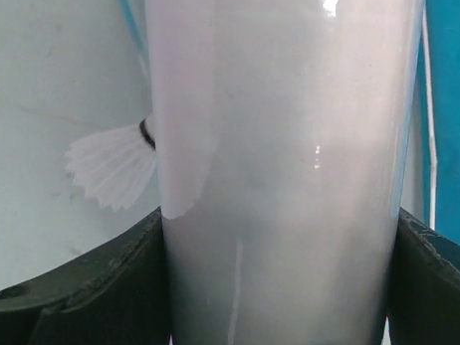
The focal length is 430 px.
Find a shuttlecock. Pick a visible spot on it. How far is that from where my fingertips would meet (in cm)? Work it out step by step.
Where the fingertips would meet: at (281, 207), depth ≈ 14.9 cm
Shuttlecock: at (113, 165), depth ≈ 29.9 cm
Ahead = object depth − fingertip depth = 29.9 − 14.9 = 15.0 cm
Right of the fingertips ≈ -12.0 cm
Down from the fingertips ≈ -1.2 cm
Total distance = √(ahead² + right² + down²) = √(15.0² + (-12.0)² + (-1.2)²) = 19.2 cm
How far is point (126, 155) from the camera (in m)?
0.301
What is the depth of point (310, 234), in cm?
8.9
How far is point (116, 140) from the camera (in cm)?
30.4
